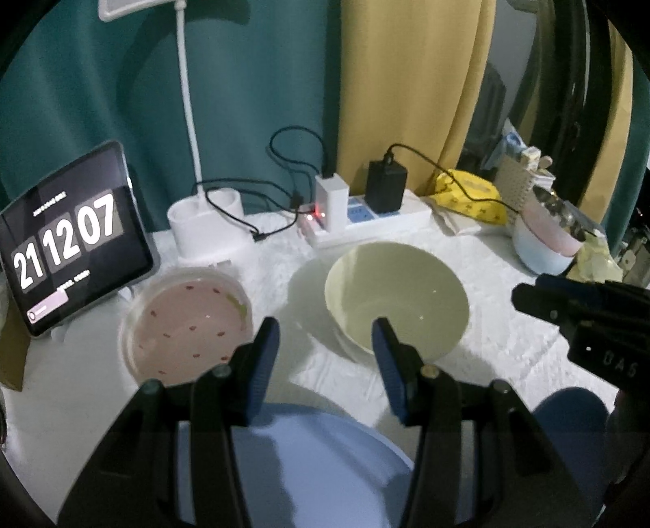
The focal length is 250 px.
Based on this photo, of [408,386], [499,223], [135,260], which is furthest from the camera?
[499,223]

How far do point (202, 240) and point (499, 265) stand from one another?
0.394 metres

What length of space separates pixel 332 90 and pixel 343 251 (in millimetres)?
213

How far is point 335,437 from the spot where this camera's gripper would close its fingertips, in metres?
0.084

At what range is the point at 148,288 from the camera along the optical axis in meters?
0.184

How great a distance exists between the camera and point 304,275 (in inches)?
10.99

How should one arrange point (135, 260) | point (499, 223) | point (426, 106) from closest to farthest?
point (135, 260) < point (426, 106) < point (499, 223)

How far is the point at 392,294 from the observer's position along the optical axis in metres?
0.243

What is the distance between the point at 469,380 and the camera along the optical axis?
0.186 metres

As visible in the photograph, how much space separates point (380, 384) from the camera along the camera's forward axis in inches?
7.54

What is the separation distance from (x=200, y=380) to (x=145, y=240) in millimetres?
247

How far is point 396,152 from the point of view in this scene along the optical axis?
317 millimetres

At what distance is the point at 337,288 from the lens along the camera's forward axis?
20.7 cm

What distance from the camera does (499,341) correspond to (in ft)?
0.696

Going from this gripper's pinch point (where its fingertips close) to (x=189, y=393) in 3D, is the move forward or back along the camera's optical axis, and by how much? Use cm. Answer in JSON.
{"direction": "back", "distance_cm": 6.2}

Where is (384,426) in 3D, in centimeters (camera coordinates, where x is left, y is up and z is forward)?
(-4.9, -13.2, 16.4)

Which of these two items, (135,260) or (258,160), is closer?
(135,260)

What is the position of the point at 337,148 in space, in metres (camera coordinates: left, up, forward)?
(-0.020, 0.153, 0.310)

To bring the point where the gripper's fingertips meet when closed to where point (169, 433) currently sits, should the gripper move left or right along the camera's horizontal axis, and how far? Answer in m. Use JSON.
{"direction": "left", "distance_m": 0.047}

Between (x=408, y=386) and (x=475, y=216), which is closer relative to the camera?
(x=408, y=386)

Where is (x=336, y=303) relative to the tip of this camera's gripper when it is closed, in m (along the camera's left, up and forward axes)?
(-0.012, 0.000, 0.076)

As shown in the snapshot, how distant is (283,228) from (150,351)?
22.0 cm

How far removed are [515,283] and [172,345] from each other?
1.376 ft

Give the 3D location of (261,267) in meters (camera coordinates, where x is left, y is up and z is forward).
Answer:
(0.072, -0.006, 0.286)

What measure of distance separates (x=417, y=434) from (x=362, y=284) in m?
0.146

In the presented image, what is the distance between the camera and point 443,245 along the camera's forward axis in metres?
0.322
